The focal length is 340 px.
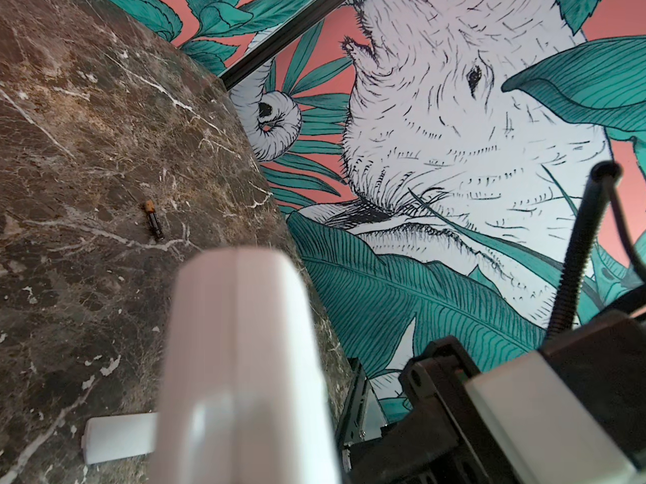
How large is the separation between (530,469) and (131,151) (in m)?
0.407

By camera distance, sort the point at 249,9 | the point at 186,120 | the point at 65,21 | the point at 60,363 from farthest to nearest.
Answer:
the point at 249,9, the point at 186,120, the point at 65,21, the point at 60,363

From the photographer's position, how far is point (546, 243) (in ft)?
2.465

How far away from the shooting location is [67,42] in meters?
0.326

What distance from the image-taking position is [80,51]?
1.116 feet

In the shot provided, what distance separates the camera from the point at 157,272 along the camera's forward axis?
32.7cm

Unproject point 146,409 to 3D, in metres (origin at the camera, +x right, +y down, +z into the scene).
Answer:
(-0.142, 0.125, 0.258)

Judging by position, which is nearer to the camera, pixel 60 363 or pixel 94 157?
pixel 60 363

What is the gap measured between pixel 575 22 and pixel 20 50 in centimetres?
88.9

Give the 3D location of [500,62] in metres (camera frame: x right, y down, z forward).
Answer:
(0.343, -0.338, 0.739)

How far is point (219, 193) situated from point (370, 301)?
0.450 meters

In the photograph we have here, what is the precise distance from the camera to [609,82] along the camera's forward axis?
0.706 metres

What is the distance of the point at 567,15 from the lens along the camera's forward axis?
0.710m

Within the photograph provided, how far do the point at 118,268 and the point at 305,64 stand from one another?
703 millimetres

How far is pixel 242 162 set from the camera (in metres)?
0.678

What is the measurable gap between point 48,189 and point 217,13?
1.859 feet

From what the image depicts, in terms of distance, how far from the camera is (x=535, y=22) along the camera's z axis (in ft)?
2.365

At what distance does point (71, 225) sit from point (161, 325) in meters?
0.117

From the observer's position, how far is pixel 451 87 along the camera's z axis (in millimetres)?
761

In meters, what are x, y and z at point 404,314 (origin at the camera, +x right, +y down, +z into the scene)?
(0.170, 0.149, 0.818)

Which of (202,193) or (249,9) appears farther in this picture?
(249,9)

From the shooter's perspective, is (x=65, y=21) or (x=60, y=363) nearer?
(x=60, y=363)

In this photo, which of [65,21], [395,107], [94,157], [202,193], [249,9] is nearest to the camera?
[94,157]
